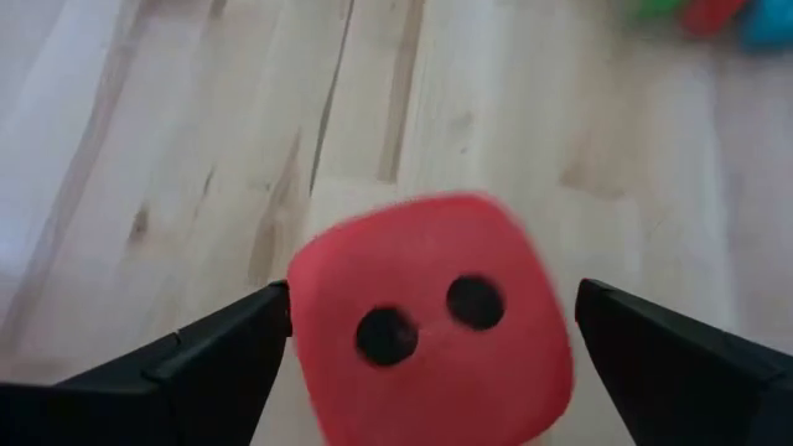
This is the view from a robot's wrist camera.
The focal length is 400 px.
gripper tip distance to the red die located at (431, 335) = 12 mm
